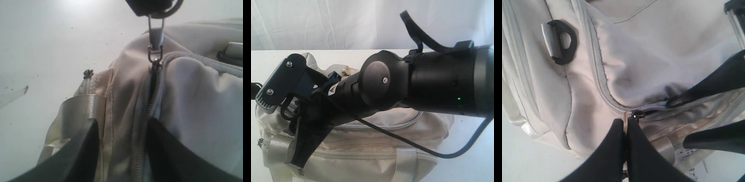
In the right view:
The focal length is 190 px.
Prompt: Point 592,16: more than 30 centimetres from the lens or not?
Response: nope

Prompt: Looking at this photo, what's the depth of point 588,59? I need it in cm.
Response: 20.3

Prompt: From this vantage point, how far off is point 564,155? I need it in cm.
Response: 34.2

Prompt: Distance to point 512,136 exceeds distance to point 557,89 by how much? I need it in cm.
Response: 15.1

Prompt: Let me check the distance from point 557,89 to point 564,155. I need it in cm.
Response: 19.4

